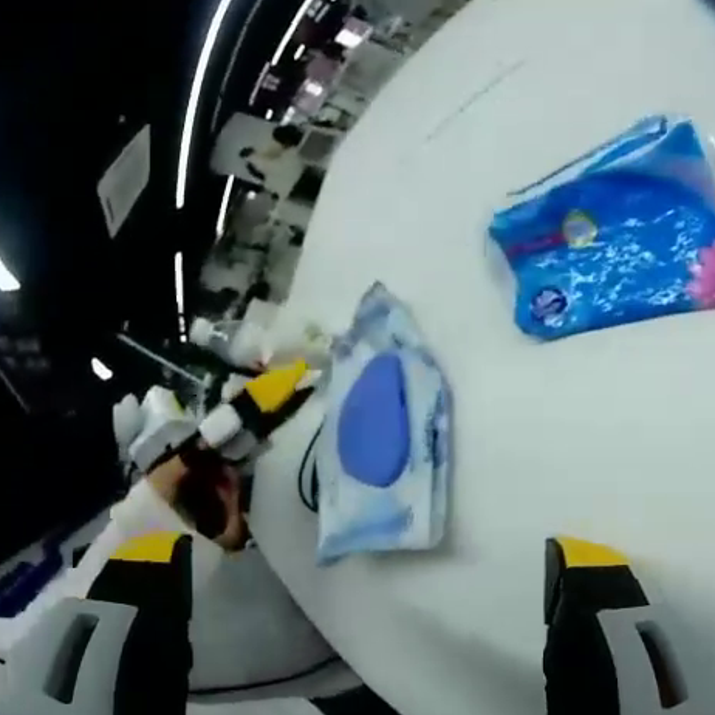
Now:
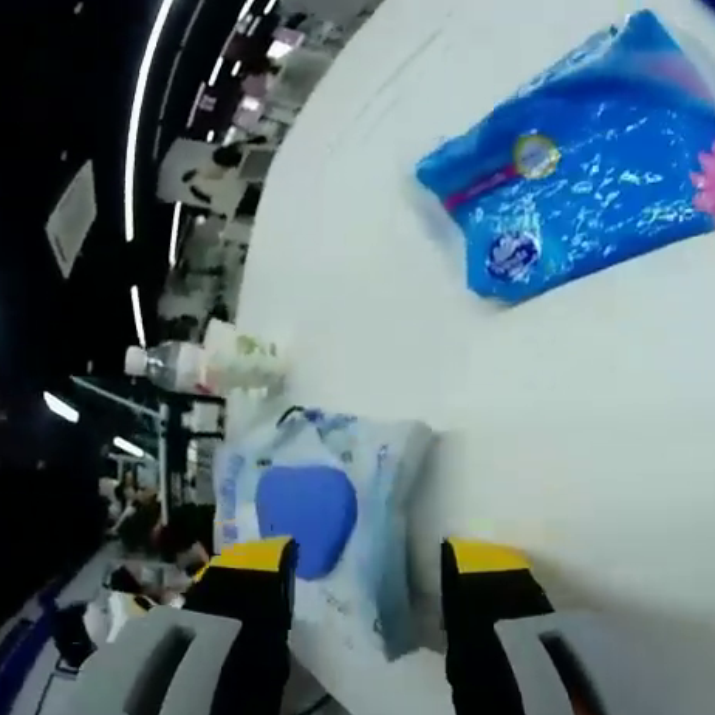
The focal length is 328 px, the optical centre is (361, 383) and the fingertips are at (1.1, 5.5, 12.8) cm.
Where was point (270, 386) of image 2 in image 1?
[323, 370]
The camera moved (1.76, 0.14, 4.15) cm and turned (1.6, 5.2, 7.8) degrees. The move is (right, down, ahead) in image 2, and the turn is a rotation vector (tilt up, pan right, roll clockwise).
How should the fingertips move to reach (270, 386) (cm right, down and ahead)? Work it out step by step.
Match in image 1: (323, 370)
Lens distortion: too large to triangulate
Depth by eye ≈ 32.8 cm
Right of the camera ≈ -9.4 cm
Down from the camera ≈ 0.3 cm
From the fingertips = (right, down, depth) − fingertips = (-9.4, 0.3, 32.8) − (1.1, 5.5, 12.8) = (-10.5, -5.2, 20.0) cm
Between the fingers? no
